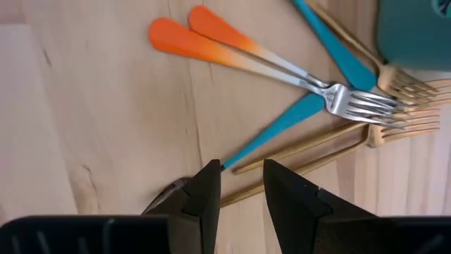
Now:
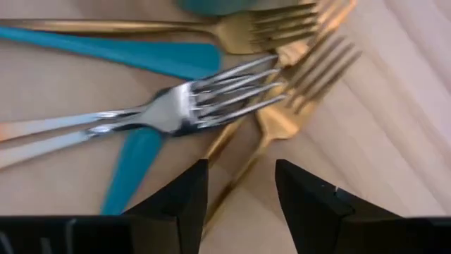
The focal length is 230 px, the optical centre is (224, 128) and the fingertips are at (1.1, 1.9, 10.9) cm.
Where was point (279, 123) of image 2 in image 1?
[374, 137]
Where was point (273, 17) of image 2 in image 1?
[406, 79]
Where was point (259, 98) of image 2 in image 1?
[376, 118]
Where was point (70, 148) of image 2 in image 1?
[278, 81]
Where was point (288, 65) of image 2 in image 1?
[397, 111]
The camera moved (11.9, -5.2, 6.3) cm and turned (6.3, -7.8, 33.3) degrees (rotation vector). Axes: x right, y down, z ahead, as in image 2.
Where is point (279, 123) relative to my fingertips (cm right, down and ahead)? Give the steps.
In image 1: (374, 137)
Lens distortion: small
Corrected for the turn = (374, 137) rotated by (-6.3, 7.8, -33.3) degrees = (405, 62)
Disparity in x = 405 - 279 = 126 px
Pixels from centre = 405 - 224 = 181 px
Depth = (focal length * move right - pixels from centre * move ahead) / disparity = (230 * 11.9 - 181 * 6.3) / 126 = (2737 - 1140.3) / 126 = 1596.7 / 126 = 12.7 cm
Right of the camera = (x - centre x) * depth / focal length = (279 - 224) * 12.7 / 230 = 3.0 cm
Down from the camera = (y - centre y) * depth / focal length = (123 - 128) * 12.7 / 230 = -0.3 cm
From the fingertips = (right, down, depth) - fingertips = (3.0, -0.3, 12.7) - (1.1, 1.9, 10.9) = (1.9, -2.2, 1.8) cm
Between the fingers? no
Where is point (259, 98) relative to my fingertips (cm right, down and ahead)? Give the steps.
In image 1: (376, 118)
Lens distortion: small
Corrected for the turn = (376, 118) rotated by (-6.3, 7.8, -33.3) degrees = (393, 44)
Disparity in x = 393 - 259 = 134 px
Pixels from centre = 393 - 224 = 169 px
Depth = (focal length * move right - pixels from centre * move ahead) / disparity = (230 * 11.9 - 169 * 6.3) / 134 = (2737 - 1064.7) / 134 = 1672.3 / 134 = 12.5 cm
Right of the camera = (x - centre x) * depth / focal length = (259 - 224) * 12.5 / 230 = 1.9 cm
Down from the camera = (y - centre y) * depth / focal length = (98 - 128) * 12.5 / 230 = -1.6 cm
From the fingertips = (right, down, depth) - fingertips = (1.9, -1.6, 12.5) - (1.1, 1.9, 10.9) = (0.8, -3.5, 1.6) cm
Between the fingers? no
